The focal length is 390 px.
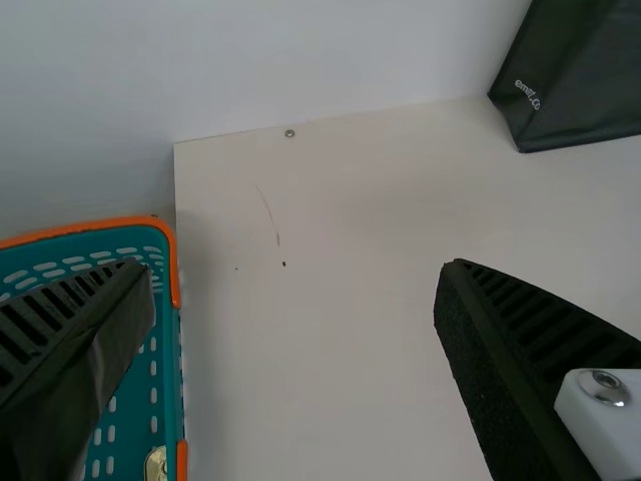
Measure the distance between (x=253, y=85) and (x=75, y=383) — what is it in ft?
1.608

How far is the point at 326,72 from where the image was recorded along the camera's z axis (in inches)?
20.33

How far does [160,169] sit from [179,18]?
0.818 feet

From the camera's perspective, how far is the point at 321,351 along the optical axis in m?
0.428

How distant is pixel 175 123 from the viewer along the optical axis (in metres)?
0.535

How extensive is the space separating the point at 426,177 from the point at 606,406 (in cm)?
49.8

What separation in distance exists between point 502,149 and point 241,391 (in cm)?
47.3

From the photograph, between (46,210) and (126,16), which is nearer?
(126,16)

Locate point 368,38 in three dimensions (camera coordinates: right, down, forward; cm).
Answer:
(5.9, -24.4, 48.6)

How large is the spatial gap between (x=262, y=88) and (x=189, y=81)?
92mm

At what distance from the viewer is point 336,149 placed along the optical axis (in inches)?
22.04

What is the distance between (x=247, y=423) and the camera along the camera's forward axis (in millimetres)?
395

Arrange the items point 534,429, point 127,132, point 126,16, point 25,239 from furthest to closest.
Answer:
point 127,132 > point 25,239 > point 126,16 > point 534,429

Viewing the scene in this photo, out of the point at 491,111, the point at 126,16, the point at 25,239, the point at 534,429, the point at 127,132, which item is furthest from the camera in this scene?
the point at 491,111

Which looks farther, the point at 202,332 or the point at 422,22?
the point at 422,22

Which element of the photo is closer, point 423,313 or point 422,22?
point 423,313

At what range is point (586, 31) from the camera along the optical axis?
0.413m

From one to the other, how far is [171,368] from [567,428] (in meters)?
0.369

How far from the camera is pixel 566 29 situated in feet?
1.439

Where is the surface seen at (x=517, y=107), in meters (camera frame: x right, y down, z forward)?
(0.282, -0.181, 0.556)

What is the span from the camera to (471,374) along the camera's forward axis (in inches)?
3.55

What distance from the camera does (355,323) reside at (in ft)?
1.453

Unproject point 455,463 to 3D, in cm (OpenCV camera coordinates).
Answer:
(13.1, 22.3, 37.6)
